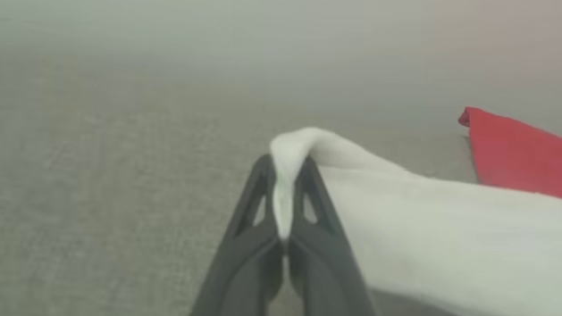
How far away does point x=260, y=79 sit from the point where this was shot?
462 millimeters
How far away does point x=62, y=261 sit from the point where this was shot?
191 millimeters
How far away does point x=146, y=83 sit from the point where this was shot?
301 millimeters
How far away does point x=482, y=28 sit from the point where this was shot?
391 millimeters
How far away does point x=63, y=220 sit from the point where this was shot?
206 millimeters
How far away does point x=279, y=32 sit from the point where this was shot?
423 millimeters
